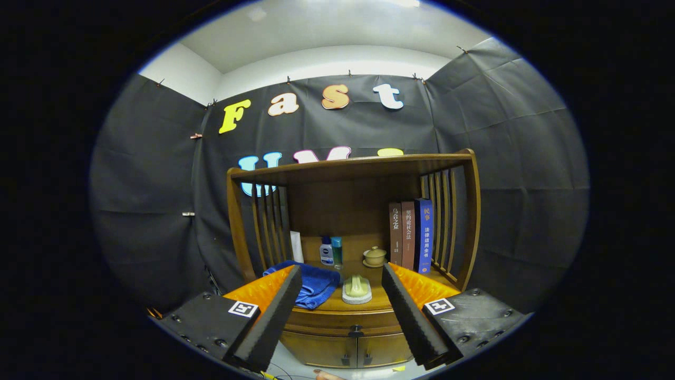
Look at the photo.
lens-to-white tube @ (296, 246) distance: 23in
lens-to-top shelf @ (348, 163) distance: 12in
lens-to-small lidded pot @ (375, 256) distance: 21in
